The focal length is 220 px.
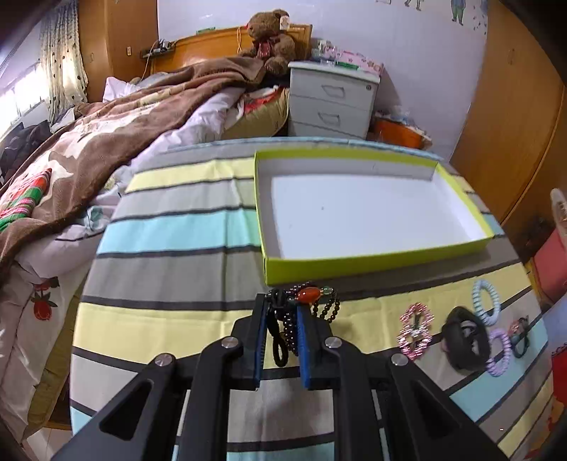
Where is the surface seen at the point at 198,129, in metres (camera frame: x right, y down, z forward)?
(-0.215, -0.304, 0.490)

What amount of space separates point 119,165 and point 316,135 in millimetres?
872

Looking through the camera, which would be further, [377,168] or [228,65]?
[228,65]

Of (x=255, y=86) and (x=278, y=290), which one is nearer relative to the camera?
(x=278, y=290)

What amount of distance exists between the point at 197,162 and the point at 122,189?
0.708 ft

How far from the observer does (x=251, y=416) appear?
106 millimetres

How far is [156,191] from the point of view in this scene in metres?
0.236

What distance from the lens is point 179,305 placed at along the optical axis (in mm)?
151

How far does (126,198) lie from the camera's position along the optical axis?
0.750 ft

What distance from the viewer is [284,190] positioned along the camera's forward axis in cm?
23.4

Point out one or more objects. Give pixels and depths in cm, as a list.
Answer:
- orange oval bead (308, 295): 10.5 cm

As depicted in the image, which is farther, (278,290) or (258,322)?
(278,290)

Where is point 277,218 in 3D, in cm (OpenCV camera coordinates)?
(-0.3, -2.4, 20.7)

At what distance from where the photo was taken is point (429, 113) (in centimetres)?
93.5

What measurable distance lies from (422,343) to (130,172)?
543 mm

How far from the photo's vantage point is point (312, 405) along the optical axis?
0.112 meters

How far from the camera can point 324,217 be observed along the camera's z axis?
21.1 cm

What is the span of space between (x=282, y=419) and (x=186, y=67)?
194.2cm
